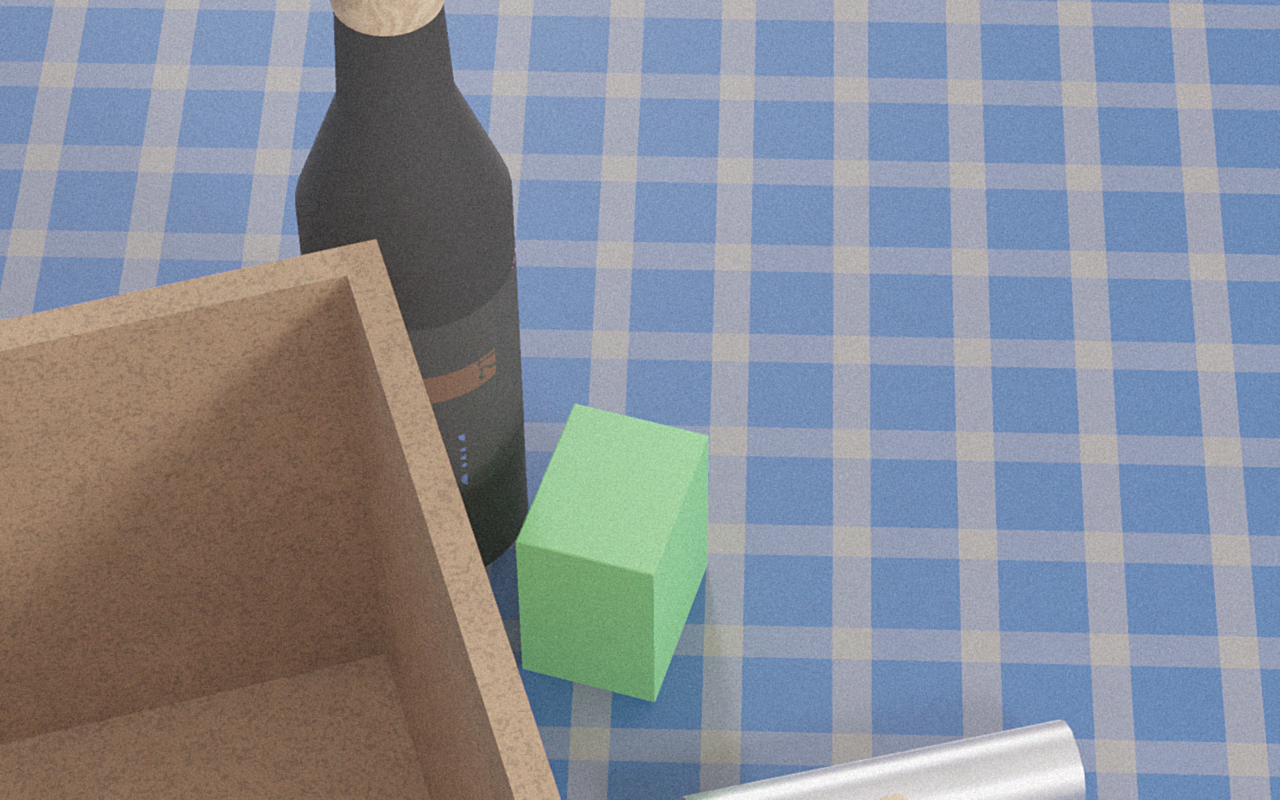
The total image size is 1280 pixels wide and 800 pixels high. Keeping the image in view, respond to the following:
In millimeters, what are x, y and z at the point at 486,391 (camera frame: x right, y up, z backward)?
(-44, 2, -1079)

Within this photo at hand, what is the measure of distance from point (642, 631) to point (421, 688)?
0.251 ft

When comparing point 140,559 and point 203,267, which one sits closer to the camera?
point 140,559

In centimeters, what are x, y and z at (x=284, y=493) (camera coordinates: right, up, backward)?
(-9.8, -2.6, -104.5)

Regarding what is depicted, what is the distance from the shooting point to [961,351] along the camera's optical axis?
3.906 feet

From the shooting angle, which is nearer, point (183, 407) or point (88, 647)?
point (183, 407)

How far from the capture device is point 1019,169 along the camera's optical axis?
1240mm

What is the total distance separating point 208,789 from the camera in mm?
1084

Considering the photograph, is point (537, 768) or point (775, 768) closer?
point (537, 768)

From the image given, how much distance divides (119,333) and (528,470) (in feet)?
0.697

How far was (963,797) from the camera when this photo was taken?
1057 millimetres

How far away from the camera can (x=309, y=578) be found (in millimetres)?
1077

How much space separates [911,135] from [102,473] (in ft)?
1.134

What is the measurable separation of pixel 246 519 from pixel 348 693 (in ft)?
0.263

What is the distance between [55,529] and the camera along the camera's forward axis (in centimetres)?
102.9

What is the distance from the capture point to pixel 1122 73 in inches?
49.89

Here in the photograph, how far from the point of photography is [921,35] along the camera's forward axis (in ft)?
4.197
